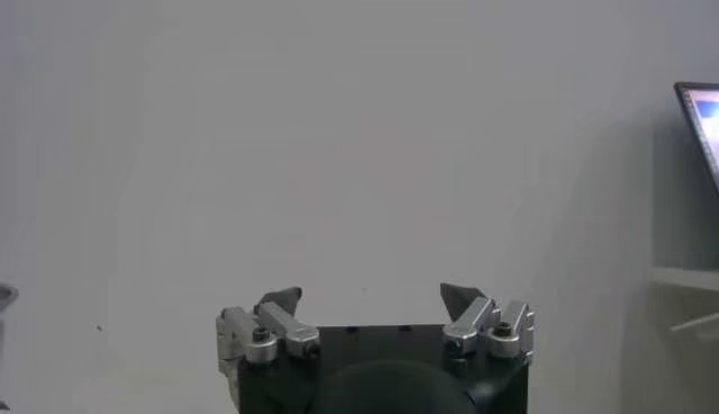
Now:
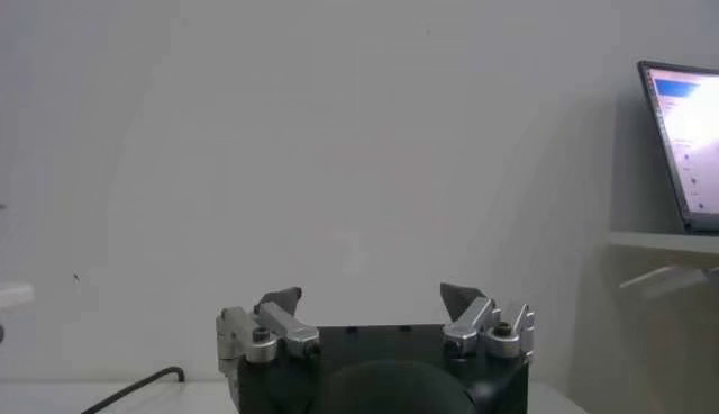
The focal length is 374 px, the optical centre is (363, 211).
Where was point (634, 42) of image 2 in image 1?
[669, 63]
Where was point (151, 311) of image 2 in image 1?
[170, 363]
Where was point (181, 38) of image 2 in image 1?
[199, 88]
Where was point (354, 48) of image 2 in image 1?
[371, 88]
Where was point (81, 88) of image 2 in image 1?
[103, 141]
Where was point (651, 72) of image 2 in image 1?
[690, 94]
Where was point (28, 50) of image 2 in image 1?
[56, 108]
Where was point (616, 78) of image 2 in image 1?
[651, 102]
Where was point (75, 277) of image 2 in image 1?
[97, 330]
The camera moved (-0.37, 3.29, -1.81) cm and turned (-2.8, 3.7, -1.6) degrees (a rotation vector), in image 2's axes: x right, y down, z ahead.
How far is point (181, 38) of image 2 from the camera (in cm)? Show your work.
In image 1: (199, 88)
Lens distortion: small
With the camera's turn undone = (199, 88) rotated by (2.8, -3.7, 1.6) degrees = (170, 58)
Disparity in y = 58 - 38 = 20 px
Pixels from centre = 58 - 211 = -153 px
Depth = (focal length * move down - pixels from centre * move ahead) / disparity = (374 * 3.29 - (-153) * (-1.81)) / 20 = (1230.46 - 276.93) / 20 = 953.53 / 20 = 47.7 cm
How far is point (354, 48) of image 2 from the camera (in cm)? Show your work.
In image 1: (371, 88)
Lens distortion: small
With the camera's turn undone = (371, 88) rotated by (2.8, -3.7, 1.6) degrees = (351, 67)
Disparity in y = 67 - 48 = 19 px
Pixels from centre = 67 - 211 = -144 px
Depth = (focal length * move down - pixels from centre * move ahead) / disparity = (374 * 3.29 - (-144) * (-1.81)) / 19 = (1230.46 - 260.64) / 19 = 969.82 / 19 = 51.0 cm
